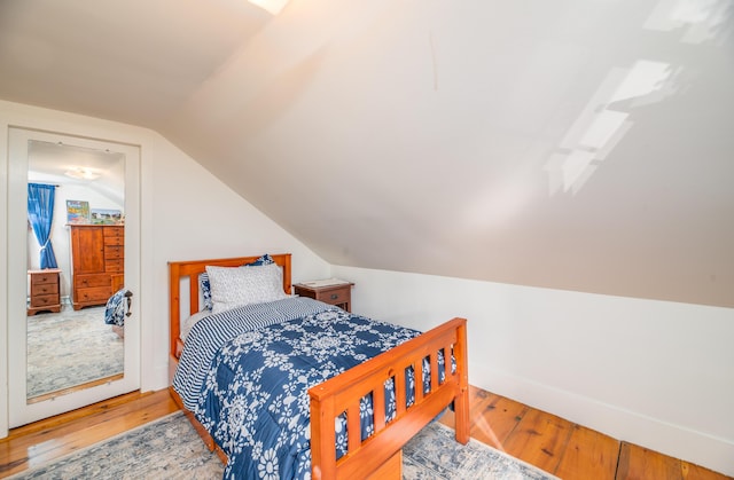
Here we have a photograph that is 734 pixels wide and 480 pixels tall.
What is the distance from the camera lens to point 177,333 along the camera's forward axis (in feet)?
8.59

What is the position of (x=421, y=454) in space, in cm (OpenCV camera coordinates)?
(32, 127, 184)

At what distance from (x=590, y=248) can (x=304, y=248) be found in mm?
2745

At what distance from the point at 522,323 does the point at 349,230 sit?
5.19 feet

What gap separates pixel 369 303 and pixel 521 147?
2475 millimetres

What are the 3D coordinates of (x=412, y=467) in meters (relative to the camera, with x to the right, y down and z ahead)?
(0.25, 1.27, 1.74)

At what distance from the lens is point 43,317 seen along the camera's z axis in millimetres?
2154

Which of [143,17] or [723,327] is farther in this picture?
[723,327]

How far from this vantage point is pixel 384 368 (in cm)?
141

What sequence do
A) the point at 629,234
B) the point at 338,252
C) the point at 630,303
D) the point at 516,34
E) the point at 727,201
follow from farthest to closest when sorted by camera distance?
the point at 338,252
the point at 630,303
the point at 629,234
the point at 727,201
the point at 516,34

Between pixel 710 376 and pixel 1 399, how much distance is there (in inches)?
169

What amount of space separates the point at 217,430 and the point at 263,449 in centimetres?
58

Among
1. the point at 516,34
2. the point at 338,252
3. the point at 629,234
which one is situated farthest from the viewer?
the point at 338,252

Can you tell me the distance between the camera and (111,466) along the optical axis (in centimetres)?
174

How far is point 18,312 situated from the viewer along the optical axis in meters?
2.08

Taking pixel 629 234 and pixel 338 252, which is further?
pixel 338 252

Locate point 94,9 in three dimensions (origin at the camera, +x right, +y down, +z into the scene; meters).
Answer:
(-1.02, -0.86, 1.17)

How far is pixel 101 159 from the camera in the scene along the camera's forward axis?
93.7 inches

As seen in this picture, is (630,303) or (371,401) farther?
(630,303)

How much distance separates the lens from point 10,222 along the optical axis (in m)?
2.03

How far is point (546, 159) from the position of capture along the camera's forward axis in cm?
134

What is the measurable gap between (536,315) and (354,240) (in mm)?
1597

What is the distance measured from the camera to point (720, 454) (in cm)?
169
